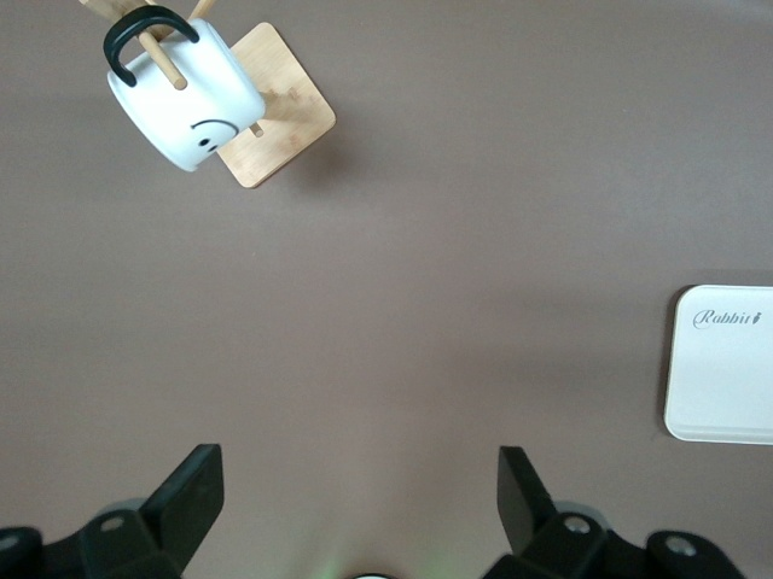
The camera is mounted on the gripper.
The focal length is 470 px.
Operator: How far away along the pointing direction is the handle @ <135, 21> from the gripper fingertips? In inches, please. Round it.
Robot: 7
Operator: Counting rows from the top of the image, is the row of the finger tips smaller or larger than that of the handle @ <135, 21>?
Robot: larger
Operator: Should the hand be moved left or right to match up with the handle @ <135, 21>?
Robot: left
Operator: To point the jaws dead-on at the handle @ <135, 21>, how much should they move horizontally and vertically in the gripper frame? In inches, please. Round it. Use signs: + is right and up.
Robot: [-6, 9]
